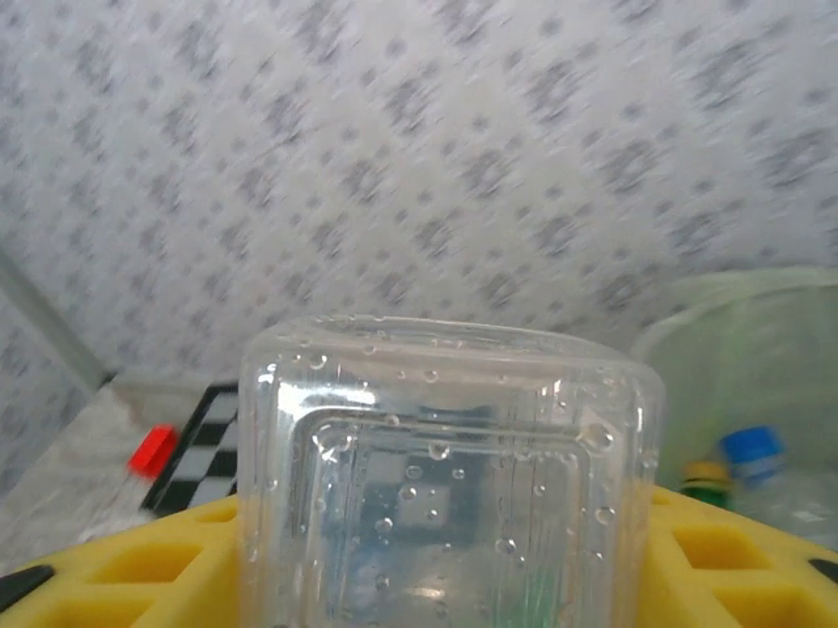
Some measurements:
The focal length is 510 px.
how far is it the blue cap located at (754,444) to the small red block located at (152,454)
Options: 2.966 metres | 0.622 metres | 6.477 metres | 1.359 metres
0.622 metres
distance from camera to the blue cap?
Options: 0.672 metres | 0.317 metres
0.317 metres
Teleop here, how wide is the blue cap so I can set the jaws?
0.020 metres
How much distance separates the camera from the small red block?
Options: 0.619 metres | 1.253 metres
0.619 metres
